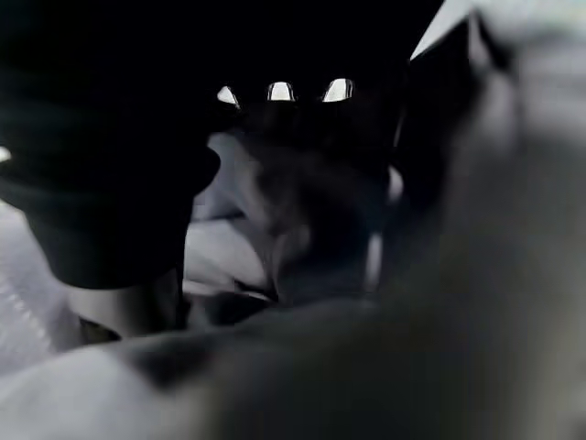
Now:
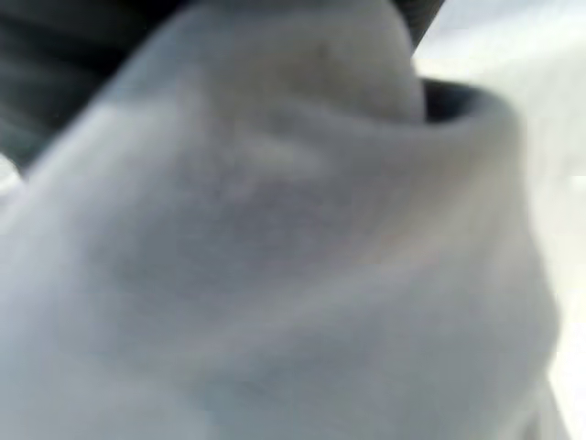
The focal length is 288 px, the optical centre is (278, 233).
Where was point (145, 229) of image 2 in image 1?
out of view
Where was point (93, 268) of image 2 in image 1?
out of view
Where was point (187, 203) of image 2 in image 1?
out of view
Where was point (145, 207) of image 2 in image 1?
out of view
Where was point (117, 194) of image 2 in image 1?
out of view
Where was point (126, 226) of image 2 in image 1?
out of view
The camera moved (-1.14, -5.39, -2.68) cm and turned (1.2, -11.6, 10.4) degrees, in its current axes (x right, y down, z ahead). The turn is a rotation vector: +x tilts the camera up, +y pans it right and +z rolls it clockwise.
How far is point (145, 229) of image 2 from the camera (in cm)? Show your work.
Same point in image 1: out of view, so can't triangulate
Estimated depth ~ 8.2 cm
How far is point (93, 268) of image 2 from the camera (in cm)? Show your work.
Same point in image 1: out of view, so can't triangulate
Estimated depth ~ 8.1 cm
